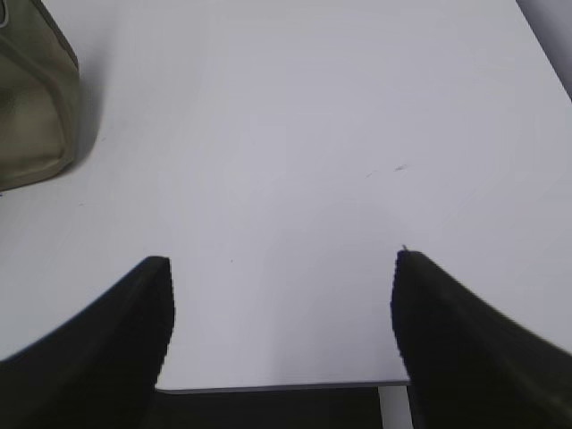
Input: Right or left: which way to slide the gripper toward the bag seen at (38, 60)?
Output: Left.
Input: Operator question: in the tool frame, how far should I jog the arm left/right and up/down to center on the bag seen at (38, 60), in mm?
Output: Left 182 mm, up 30 mm.
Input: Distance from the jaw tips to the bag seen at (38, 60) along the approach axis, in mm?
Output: ~256 mm.
